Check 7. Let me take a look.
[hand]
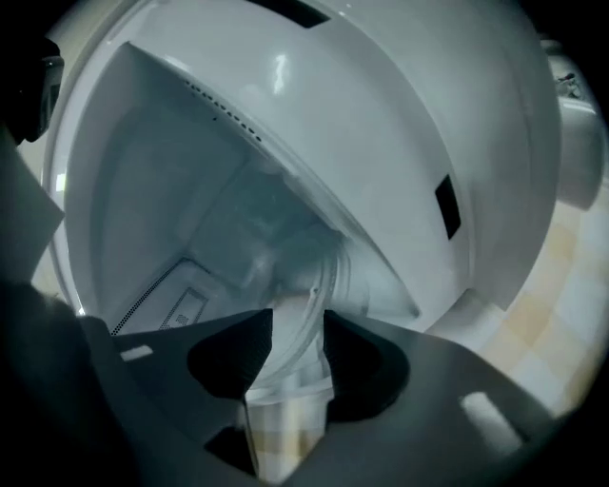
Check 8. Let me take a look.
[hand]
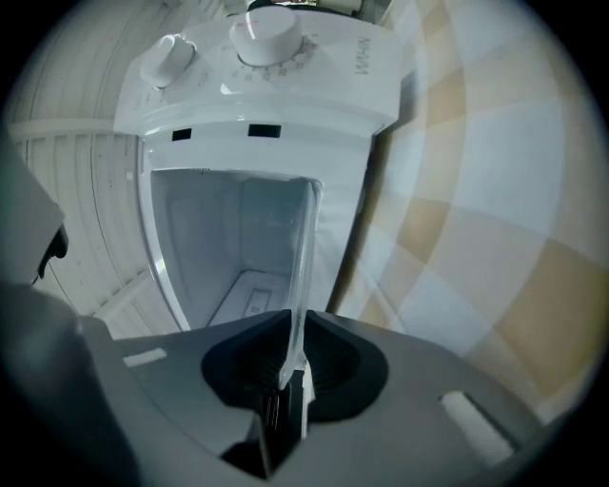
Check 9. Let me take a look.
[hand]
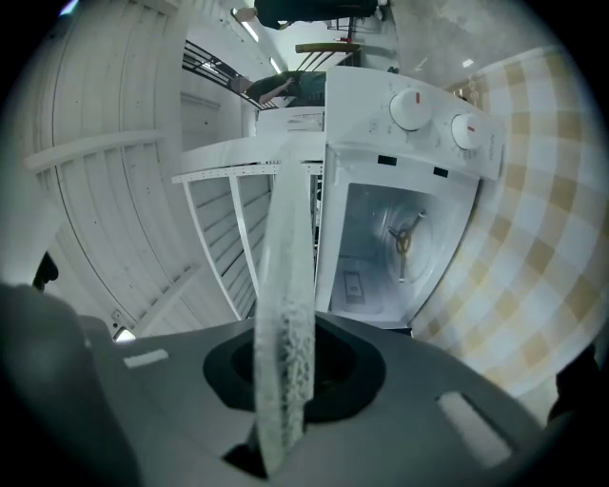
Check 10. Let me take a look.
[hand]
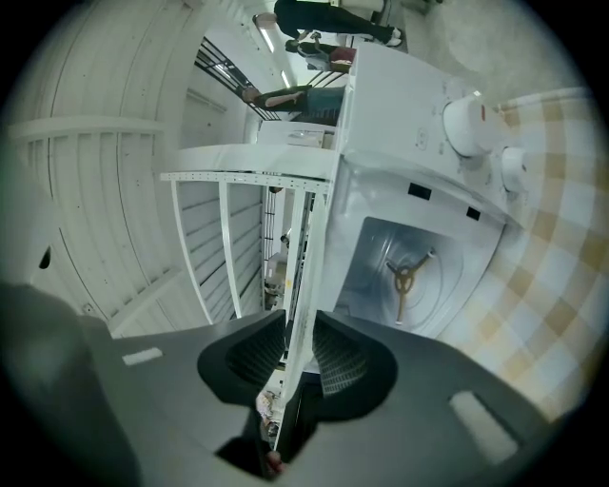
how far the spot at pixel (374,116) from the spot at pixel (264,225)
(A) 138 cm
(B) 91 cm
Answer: (A) 138 cm
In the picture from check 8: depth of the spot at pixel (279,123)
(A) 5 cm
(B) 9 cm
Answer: (B) 9 cm
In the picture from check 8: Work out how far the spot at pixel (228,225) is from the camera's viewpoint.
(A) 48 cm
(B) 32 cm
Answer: (B) 32 cm
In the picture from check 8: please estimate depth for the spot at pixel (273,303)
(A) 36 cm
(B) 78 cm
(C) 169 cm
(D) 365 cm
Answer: (A) 36 cm
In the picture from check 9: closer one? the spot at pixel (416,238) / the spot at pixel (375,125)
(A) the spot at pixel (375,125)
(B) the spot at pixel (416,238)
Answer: (A) the spot at pixel (375,125)
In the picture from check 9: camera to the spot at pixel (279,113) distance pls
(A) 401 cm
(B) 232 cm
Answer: (B) 232 cm
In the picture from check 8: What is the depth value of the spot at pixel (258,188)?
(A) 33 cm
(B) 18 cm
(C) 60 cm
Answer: (A) 33 cm
